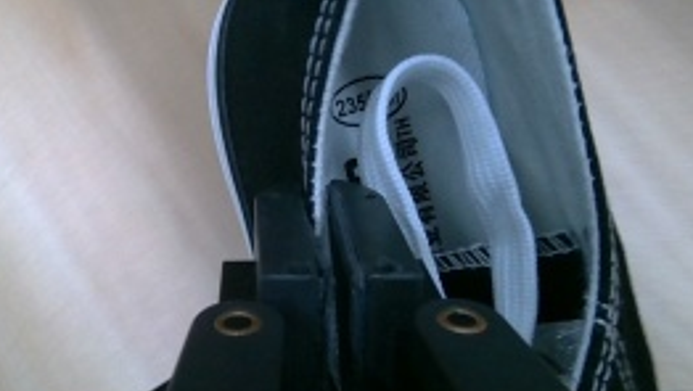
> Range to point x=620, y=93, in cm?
It's 19.4 cm away.
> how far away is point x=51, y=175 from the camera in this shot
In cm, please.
18.1 cm.
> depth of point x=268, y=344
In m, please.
0.066 m or so.
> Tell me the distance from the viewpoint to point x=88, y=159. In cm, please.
Looks like 18.3 cm.
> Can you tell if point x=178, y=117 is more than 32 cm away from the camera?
no
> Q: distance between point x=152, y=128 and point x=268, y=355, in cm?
Estimated: 13.9 cm.
